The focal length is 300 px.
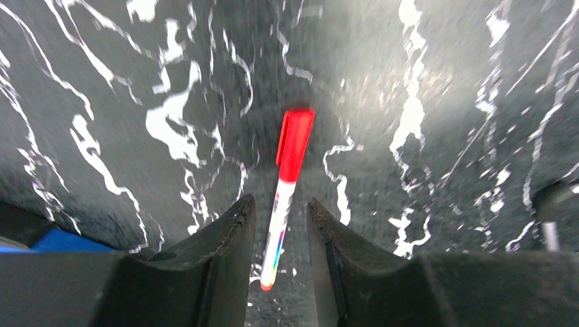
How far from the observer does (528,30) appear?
12.7 centimetres

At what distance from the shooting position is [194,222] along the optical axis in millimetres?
196

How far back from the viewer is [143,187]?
0.599ft

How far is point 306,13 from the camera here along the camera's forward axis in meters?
0.127

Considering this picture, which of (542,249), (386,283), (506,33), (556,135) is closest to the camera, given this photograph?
(386,283)

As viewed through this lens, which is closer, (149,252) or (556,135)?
(556,135)

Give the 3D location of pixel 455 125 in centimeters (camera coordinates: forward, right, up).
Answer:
(15.1, 8.8, 2.1)

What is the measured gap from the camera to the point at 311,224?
0.123 m

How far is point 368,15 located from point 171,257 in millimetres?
121

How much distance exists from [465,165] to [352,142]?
0.065 meters

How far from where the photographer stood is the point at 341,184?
17.4 centimetres

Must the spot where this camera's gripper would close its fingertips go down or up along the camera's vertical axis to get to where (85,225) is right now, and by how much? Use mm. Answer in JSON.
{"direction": "down", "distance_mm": 23}

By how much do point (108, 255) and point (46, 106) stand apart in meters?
0.169

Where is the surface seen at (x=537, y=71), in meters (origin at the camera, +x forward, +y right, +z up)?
(0.135, 0.117, 0.044)

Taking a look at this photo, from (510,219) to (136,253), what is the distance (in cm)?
25.5

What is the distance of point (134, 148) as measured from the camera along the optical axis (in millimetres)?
168

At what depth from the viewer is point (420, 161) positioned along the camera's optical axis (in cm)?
16.4

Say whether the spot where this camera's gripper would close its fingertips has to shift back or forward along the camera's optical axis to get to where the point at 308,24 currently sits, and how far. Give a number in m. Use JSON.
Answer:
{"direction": "back", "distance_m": 0.020}

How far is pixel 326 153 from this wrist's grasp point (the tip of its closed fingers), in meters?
0.038

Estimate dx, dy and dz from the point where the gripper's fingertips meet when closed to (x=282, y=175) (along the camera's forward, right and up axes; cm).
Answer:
(1.1, 0.1, 1.3)

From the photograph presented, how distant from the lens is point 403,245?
199 millimetres

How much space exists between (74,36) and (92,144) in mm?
58

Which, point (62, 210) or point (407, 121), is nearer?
point (407, 121)

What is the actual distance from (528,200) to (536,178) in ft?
0.053

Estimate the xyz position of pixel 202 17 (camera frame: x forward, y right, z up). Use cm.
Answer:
(13.0, -3.6, 6.6)

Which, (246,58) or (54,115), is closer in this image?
(246,58)

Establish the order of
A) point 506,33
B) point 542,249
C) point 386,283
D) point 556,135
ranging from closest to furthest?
point 386,283 < point 506,33 < point 556,135 < point 542,249
